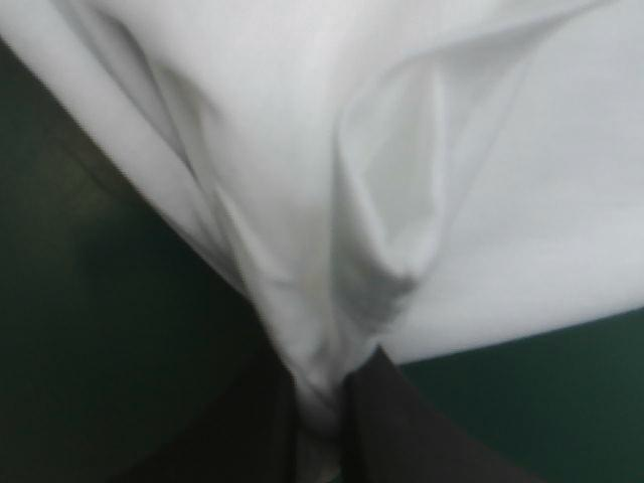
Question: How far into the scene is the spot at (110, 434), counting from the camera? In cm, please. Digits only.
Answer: 12.9

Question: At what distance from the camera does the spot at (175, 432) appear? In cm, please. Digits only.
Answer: 12.9

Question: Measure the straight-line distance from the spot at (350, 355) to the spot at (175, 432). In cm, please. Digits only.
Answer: 6.3

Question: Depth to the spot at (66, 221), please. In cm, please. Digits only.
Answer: 10.7

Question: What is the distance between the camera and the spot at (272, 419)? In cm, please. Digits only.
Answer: 7.4

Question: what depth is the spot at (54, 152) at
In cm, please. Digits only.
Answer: 10.3

